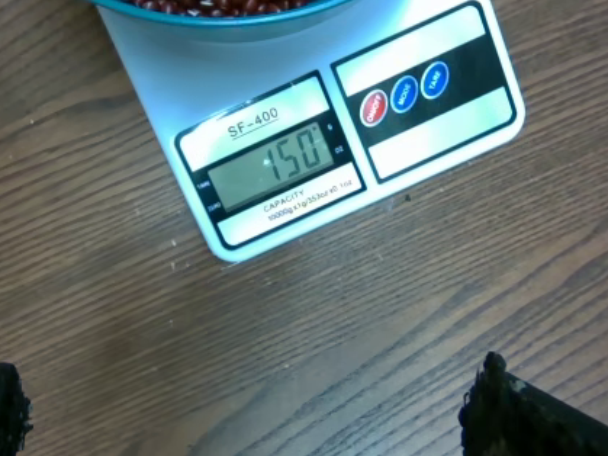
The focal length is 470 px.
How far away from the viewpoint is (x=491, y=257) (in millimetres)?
236

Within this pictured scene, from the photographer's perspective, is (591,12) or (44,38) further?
(591,12)

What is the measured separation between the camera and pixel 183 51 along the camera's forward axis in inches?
7.61

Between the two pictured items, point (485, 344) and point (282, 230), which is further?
point (485, 344)

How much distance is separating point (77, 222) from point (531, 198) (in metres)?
0.217

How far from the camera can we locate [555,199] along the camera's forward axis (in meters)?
0.237

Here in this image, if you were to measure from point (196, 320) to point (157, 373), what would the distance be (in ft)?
0.107

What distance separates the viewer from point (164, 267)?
0.720 ft

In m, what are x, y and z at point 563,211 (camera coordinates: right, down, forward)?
(0.123, -0.008, 0.238)

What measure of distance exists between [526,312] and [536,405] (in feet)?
0.562

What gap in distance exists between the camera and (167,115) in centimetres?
19.6

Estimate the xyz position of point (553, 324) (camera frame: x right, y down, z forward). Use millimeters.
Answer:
(120, 47, 241)

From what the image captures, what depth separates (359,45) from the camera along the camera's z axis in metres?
0.202

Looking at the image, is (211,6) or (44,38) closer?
(211,6)

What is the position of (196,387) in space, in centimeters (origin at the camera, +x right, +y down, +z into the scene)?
(-5.2, 7.7, 22.4)

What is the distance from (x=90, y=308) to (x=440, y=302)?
16.8cm

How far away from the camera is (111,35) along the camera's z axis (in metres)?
0.191

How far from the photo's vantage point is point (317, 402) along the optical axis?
0.231 metres

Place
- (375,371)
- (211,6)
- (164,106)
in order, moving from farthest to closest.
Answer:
(375,371), (164,106), (211,6)

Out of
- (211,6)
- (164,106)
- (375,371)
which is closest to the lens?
(211,6)

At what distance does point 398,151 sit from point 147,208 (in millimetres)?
118

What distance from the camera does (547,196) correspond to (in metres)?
0.237

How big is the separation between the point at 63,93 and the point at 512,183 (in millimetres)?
217
